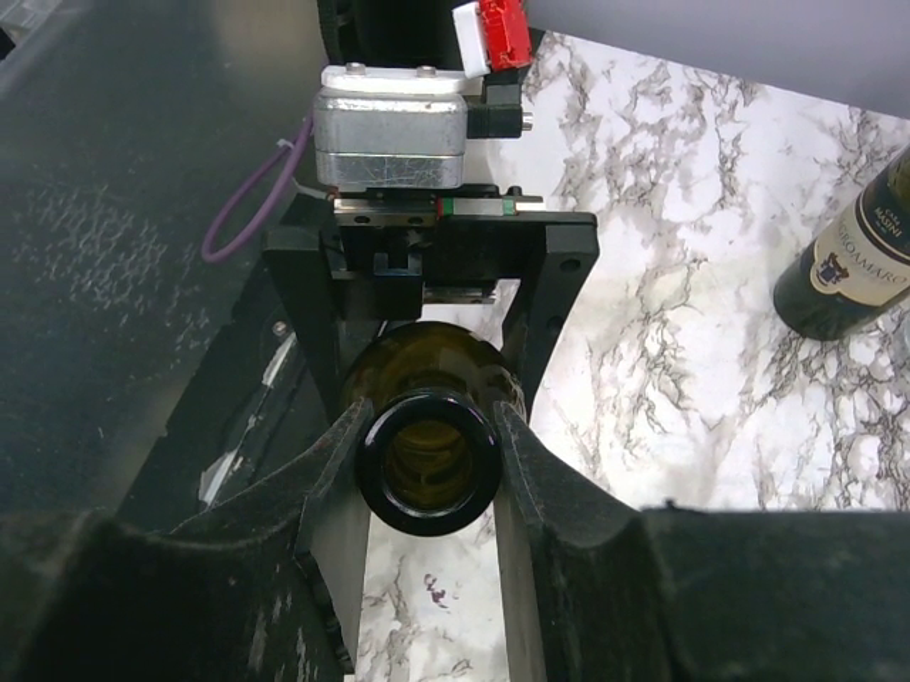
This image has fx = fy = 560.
Please estimate the fingertips' distance from the wine bottle at column 850, row 276. Answer in metres. approx. 0.379 m
